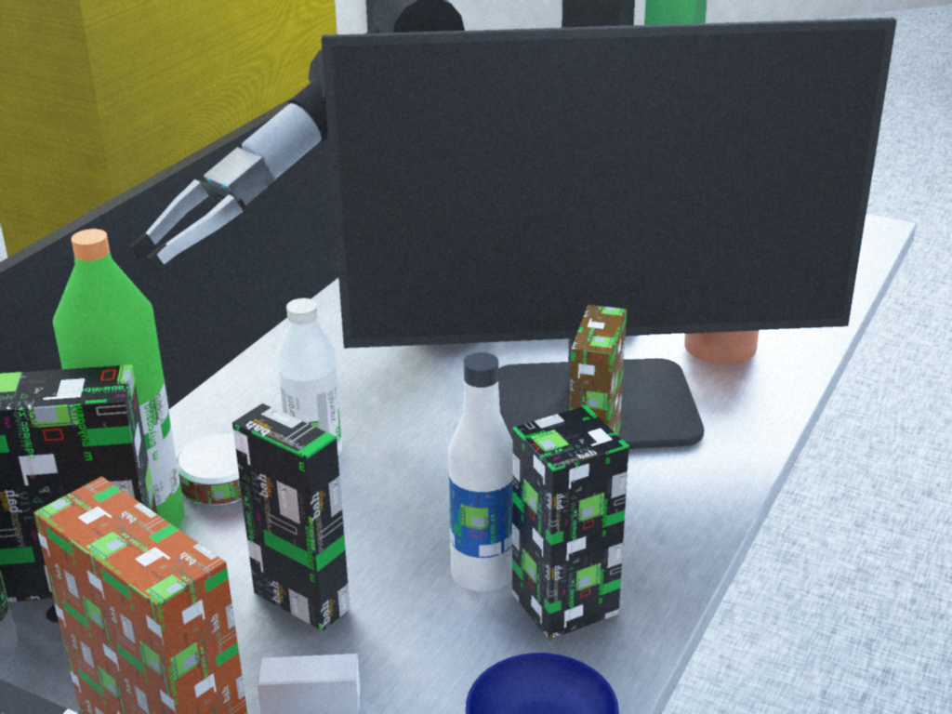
So which is further, the surface at (314, 331) or the box at (293, 514)? Reply in plain English.
Answer:
The surface at (314, 331) is more distant.
What distance separates the can at (210, 470) from the camera? Reply in plain English.
Answer:
Depth: 133cm.
What's the depth to the surface at (754, 533)? Reply in plain English.
Answer:
It's roughly 132cm from the lens.
Work out how far the surface at (251, 659) is from the camera's viewpoint. Reply in plain English.
Answer:
Around 115cm.
